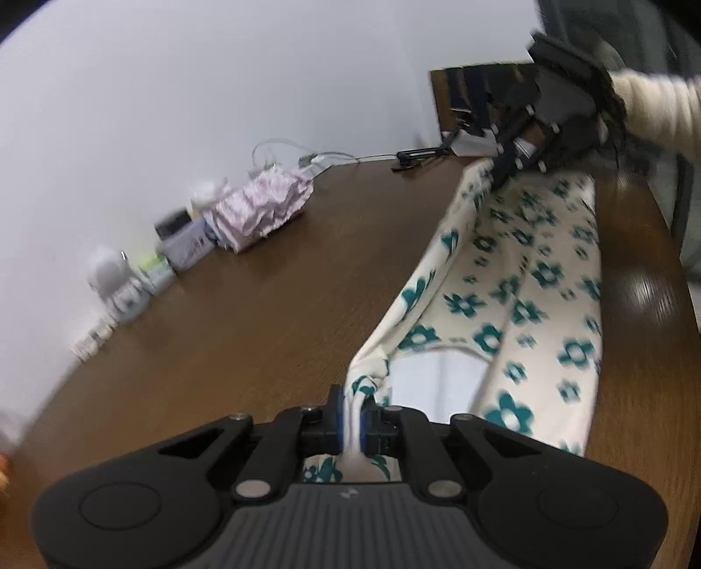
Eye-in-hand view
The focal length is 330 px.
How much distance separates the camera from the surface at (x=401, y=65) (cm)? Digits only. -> 98.9
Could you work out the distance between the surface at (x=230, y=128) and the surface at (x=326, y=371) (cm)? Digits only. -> 63.8
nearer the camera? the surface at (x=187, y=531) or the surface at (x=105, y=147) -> surface at (x=187, y=531)
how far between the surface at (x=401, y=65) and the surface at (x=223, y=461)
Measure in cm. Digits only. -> 139.2
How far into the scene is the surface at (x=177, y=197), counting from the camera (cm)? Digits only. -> 57.1
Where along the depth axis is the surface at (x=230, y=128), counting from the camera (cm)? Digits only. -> 61.2
